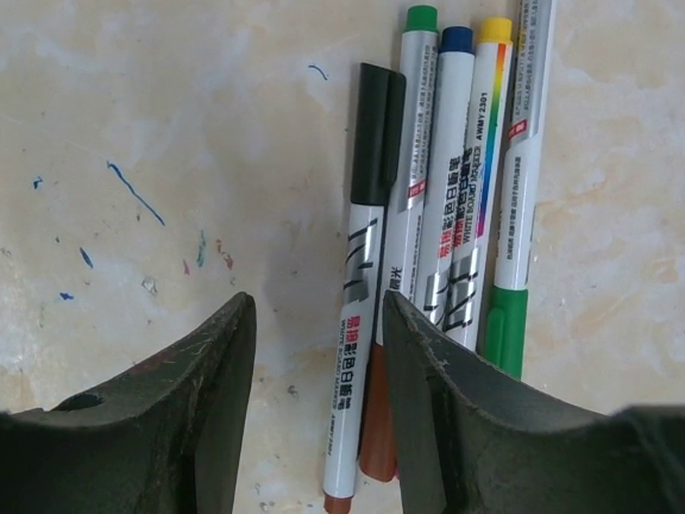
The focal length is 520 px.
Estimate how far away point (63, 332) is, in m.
0.159
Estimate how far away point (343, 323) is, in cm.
15.9
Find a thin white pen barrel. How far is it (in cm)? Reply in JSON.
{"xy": [359, 311], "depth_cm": 15.7}
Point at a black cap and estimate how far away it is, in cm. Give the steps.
Position in the image: (383, 82)
Endpoints: (371, 205), (383, 67)
Size in the image = √((383 - 371)² + (205 - 67)²) = 139 px
Real size ≈ 3.9 cm
Depth = focal length × real size / size in the image = 520 × 3.9 / 139 = 14.6 cm
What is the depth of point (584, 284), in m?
0.168
